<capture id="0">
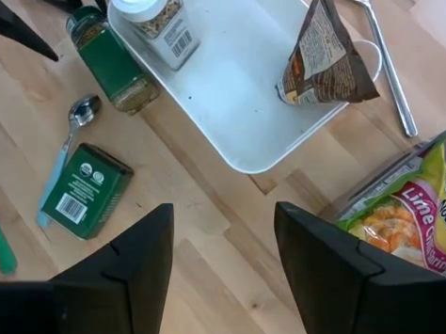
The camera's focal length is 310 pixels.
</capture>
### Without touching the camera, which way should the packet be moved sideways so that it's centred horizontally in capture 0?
Left

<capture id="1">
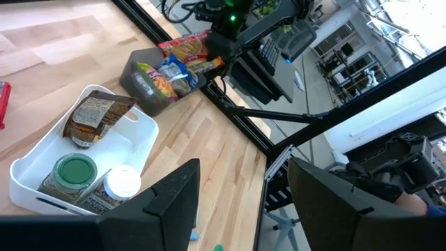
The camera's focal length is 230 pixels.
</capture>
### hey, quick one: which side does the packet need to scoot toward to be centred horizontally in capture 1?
Right

